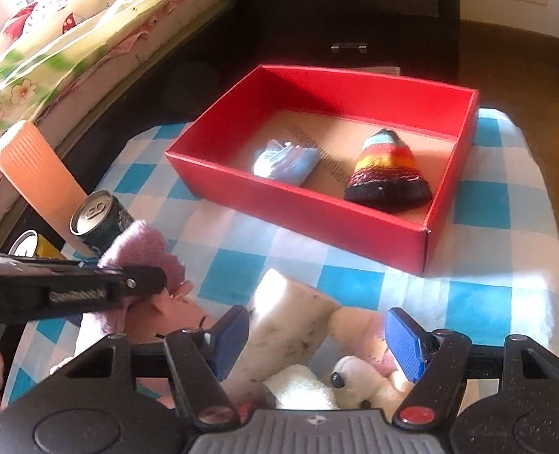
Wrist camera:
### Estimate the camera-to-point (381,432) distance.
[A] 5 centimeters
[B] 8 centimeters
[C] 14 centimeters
[A] 5 centimeters

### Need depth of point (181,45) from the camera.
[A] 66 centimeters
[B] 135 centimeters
[A] 66 centimeters

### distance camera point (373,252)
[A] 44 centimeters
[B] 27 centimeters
[B] 27 centimeters

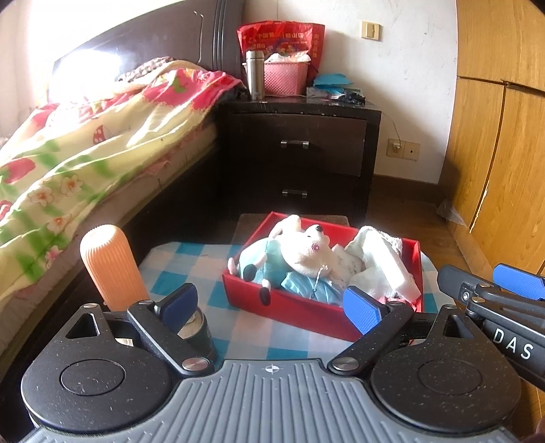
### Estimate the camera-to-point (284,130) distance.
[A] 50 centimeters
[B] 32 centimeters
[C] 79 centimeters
[C] 79 centimeters

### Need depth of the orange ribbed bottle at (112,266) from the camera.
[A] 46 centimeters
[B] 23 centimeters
[B] 23 centimeters

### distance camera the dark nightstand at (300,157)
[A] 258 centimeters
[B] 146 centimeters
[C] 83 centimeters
[C] 83 centimeters

